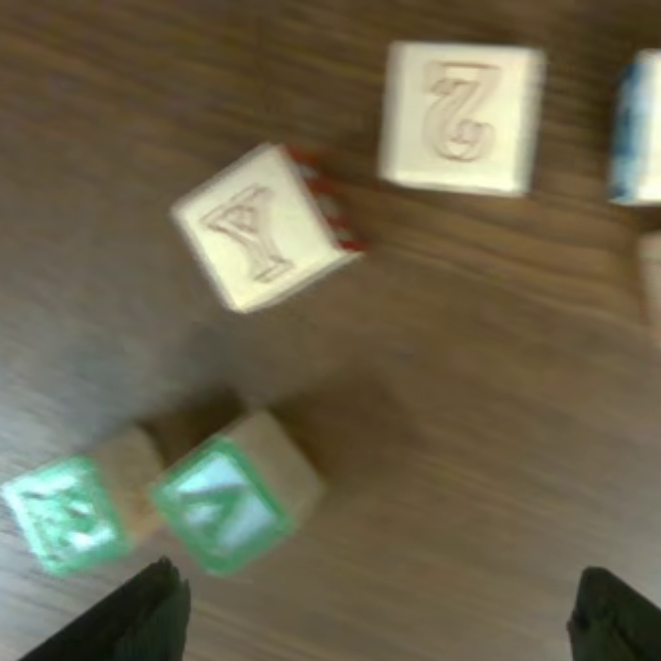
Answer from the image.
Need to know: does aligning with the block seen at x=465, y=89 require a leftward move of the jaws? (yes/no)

No.

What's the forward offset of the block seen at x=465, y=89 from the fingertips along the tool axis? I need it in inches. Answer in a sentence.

Along the tool axis, the block seen at x=465, y=89 sits beyond the tool tip by 3.2 inches.

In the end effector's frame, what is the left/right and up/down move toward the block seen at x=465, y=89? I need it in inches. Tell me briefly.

Go 0.7 inches to the right and 2.6 inches up.

